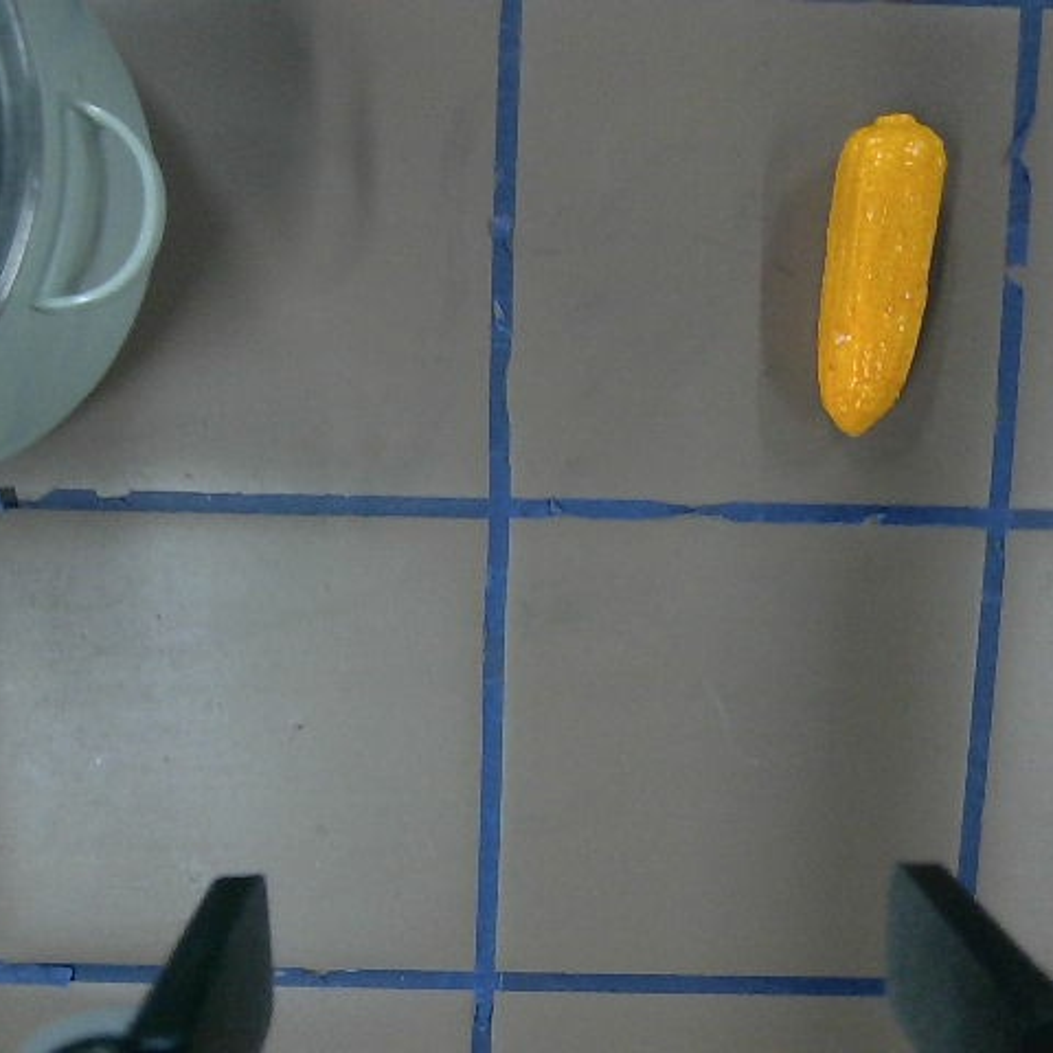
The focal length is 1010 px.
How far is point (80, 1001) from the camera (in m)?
0.507
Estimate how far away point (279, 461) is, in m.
0.477
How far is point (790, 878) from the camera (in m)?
0.502
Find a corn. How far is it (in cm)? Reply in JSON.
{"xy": [889, 185], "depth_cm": 42.6}
